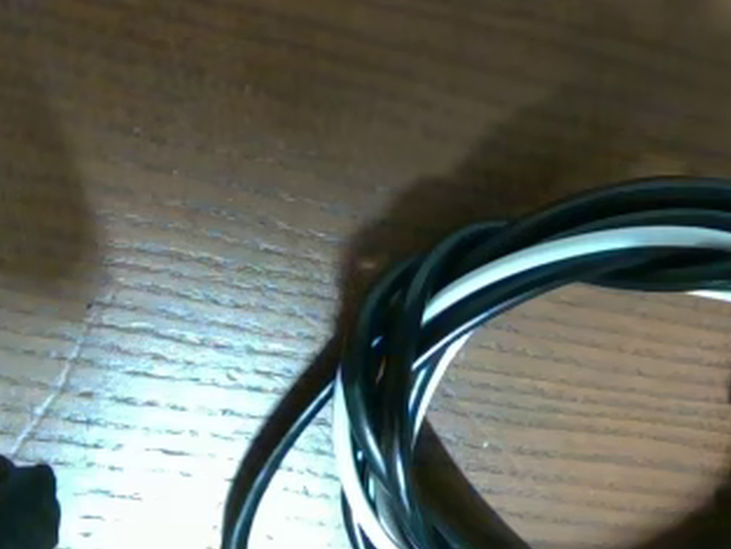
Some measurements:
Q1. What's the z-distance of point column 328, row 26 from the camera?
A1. 4.7 inches

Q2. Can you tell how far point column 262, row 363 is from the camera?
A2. 5.3 inches

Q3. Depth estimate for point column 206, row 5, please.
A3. 4.6 inches

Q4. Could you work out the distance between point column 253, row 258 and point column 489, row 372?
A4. 1.9 inches

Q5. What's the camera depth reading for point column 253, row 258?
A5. 5.1 inches

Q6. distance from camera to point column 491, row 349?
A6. 5.5 inches

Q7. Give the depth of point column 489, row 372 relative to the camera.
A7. 5.6 inches

